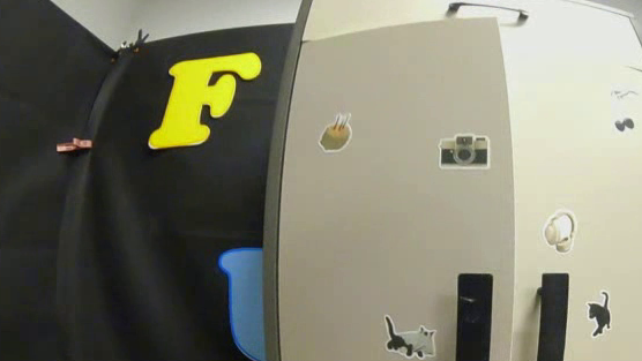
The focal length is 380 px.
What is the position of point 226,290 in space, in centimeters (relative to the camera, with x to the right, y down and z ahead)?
(-23.5, 28.3, 83.4)

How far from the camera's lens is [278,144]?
44.3 centimetres

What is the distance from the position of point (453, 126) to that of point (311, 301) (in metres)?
0.244

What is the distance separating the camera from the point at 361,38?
421 millimetres

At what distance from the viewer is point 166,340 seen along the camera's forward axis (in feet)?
2.605

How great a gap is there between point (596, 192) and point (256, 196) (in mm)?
728

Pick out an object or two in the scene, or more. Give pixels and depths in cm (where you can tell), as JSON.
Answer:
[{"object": "black handle", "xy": [475, 341]}, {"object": "pale shoe cabinet", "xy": [592, 188], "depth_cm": 32.4}]

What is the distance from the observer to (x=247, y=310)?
0.817 metres

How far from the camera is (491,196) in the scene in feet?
0.956

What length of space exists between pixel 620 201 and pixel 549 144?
113 millimetres

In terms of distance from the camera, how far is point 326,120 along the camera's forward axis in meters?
0.413

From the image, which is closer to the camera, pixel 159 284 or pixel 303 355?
pixel 303 355

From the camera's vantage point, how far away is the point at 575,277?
0.973 ft

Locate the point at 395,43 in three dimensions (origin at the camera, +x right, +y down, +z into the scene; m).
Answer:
(0.073, -0.181, 0.391)

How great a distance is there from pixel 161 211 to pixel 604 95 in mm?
956

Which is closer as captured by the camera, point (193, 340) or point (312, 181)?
point (312, 181)

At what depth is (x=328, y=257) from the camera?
366mm

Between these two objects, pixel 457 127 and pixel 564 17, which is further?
pixel 564 17
